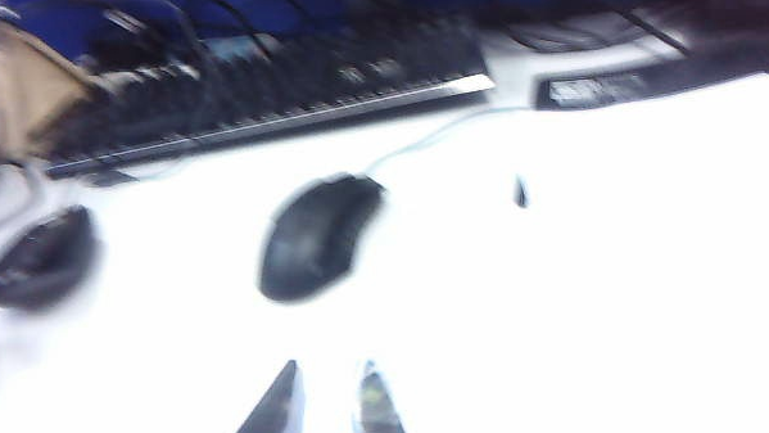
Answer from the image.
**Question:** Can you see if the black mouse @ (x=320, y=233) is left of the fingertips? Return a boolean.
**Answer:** true

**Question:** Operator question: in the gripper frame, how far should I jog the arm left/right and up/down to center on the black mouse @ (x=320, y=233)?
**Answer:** left 3.6 cm, then down 16.2 cm

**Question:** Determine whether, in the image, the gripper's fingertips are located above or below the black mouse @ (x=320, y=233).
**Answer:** below

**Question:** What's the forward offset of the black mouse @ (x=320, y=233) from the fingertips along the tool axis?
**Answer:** 22.2 cm

